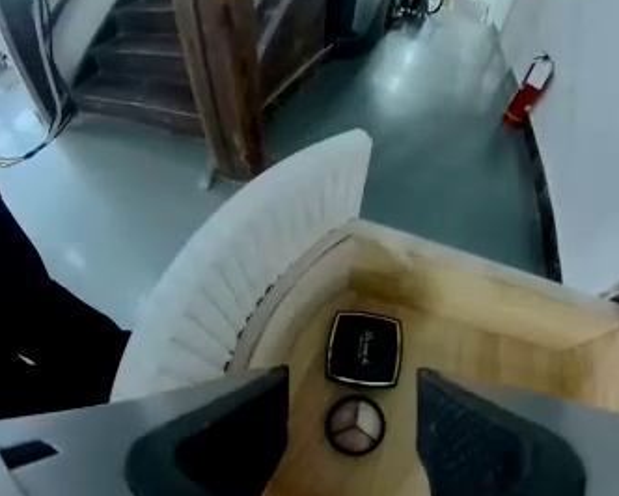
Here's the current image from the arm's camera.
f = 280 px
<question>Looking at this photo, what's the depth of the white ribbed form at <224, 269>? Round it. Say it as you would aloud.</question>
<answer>fourteen centimetres</answer>
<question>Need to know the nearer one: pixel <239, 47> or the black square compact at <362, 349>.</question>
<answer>the black square compact at <362, 349></answer>
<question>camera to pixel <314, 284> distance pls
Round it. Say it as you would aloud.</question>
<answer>twenty-two centimetres</answer>
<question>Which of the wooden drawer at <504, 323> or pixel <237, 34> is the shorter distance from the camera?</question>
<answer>the wooden drawer at <504, 323></answer>
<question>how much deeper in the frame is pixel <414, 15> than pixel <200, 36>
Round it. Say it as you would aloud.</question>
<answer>one hundred eighty-three centimetres</answer>
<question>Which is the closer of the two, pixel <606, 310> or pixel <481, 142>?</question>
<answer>pixel <606, 310></answer>
